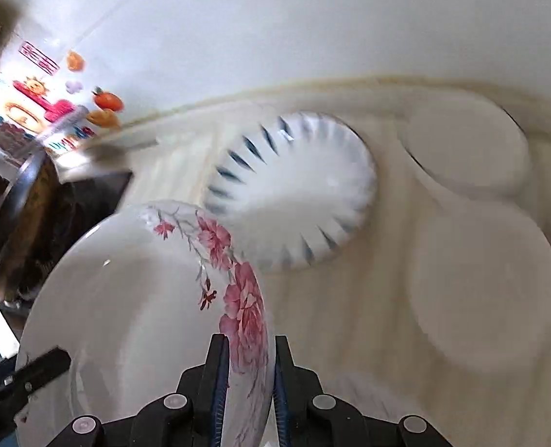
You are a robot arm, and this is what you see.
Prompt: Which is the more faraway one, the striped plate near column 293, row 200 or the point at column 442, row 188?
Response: striped plate near column 293, row 200

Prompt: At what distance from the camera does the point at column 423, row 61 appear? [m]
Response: 0.239

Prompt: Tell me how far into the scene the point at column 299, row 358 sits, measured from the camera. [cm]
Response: 23.5

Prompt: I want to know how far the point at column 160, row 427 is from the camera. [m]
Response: 0.055

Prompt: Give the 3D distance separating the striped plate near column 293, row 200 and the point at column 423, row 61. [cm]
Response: 20.2

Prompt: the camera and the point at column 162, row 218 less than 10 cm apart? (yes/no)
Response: no

